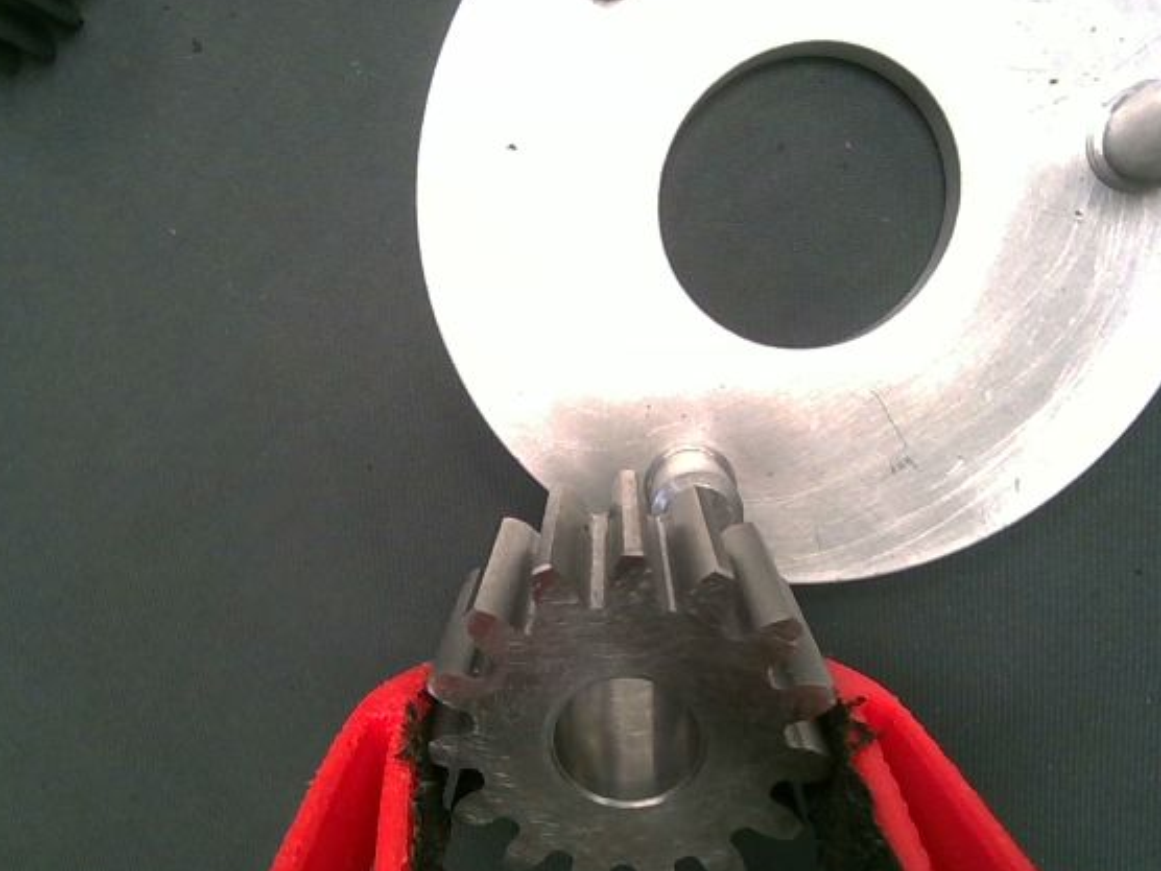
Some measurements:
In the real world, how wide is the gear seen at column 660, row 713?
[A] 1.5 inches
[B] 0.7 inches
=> A
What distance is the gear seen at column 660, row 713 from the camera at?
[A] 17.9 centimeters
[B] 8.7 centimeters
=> B
